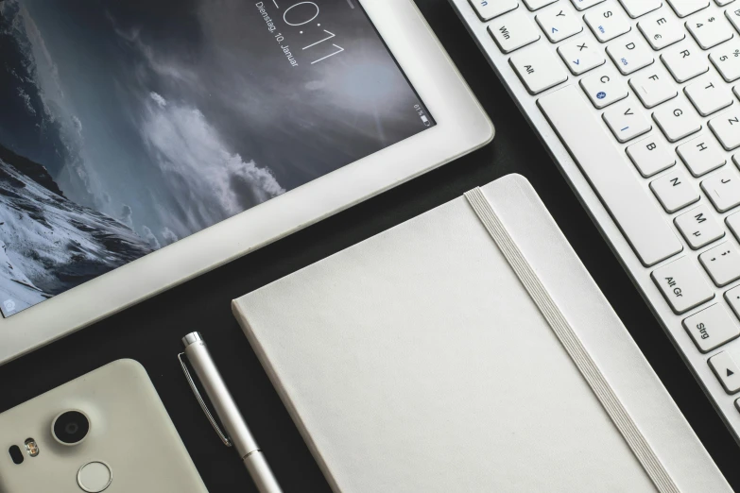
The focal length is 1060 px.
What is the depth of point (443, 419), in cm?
45.3
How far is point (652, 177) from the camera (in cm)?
49.0
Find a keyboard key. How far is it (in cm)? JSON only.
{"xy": [610, 176], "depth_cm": 49.1}
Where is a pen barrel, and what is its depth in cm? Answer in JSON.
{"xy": [221, 399], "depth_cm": 47.0}
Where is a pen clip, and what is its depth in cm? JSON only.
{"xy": [202, 402], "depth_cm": 47.7}
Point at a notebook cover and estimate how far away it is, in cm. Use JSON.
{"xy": [464, 364], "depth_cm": 46.0}
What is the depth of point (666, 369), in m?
0.494
